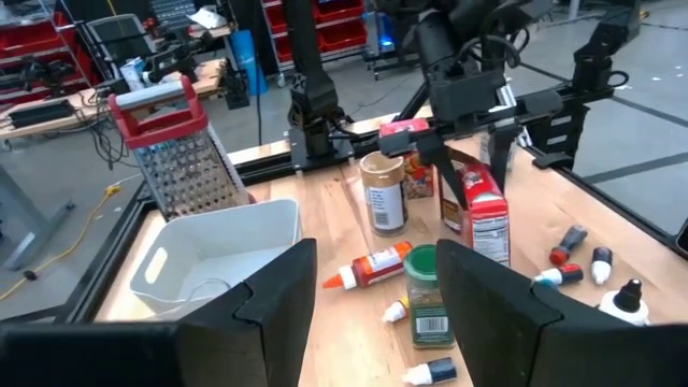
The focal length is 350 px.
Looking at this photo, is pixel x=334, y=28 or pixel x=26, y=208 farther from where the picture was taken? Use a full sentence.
Between pixel x=334, y=28 and pixel x=26, y=208, the one lying at greater depth is pixel x=334, y=28.
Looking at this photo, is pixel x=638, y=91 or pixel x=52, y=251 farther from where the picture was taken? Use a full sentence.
Between pixel x=638, y=91 and pixel x=52, y=251, the one lying at greater depth is pixel x=638, y=91.
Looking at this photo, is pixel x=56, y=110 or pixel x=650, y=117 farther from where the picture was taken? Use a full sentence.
Between pixel x=56, y=110 and pixel x=650, y=117, the one lying at greater depth is pixel x=650, y=117.
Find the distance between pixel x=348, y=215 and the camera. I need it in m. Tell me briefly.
The photo places pixel x=348, y=215 at a depth of 0.57m.
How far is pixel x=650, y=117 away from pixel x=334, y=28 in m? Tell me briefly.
The straight-line distance between pixel x=650, y=117 and pixel x=334, y=28 is 3.16m.
